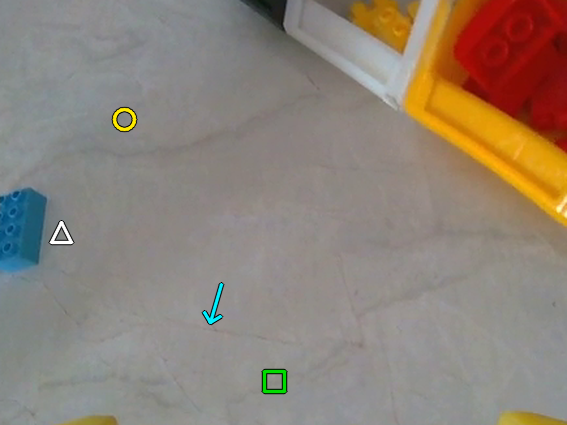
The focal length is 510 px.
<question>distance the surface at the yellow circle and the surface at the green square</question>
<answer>27.0 cm</answer>
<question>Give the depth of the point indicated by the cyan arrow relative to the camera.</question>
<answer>32.8 cm</answer>
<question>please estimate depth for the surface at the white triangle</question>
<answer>41.8 cm</answer>
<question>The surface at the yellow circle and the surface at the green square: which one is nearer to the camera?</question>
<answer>the surface at the green square</answer>
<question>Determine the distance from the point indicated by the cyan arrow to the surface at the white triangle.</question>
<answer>16.9 cm</answer>
